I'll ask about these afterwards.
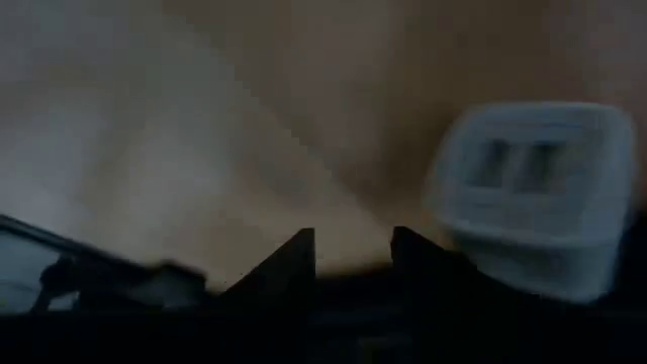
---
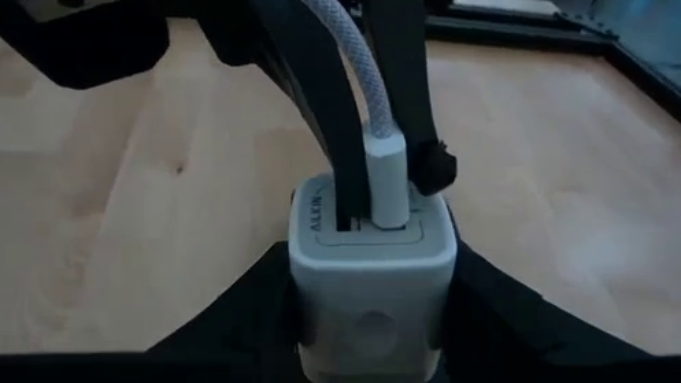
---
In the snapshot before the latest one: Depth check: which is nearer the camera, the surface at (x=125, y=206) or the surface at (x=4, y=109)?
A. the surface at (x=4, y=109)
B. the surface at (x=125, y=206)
A. the surface at (x=4, y=109)
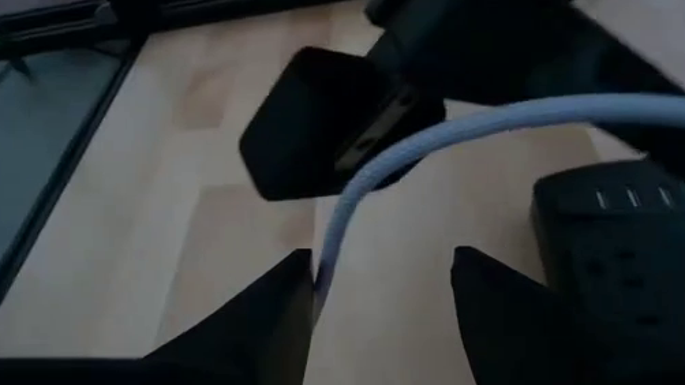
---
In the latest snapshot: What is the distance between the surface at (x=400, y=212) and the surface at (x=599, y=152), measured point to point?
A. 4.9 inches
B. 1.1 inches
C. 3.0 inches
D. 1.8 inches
A. 4.9 inches
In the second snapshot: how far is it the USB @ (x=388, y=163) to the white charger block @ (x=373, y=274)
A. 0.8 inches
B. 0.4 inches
A. 0.8 inches
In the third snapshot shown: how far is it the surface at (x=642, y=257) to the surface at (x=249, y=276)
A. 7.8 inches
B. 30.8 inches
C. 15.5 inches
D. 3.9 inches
A. 7.8 inches
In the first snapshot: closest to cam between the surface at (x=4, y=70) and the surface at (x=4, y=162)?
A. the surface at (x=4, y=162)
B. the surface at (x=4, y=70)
B. the surface at (x=4, y=70)
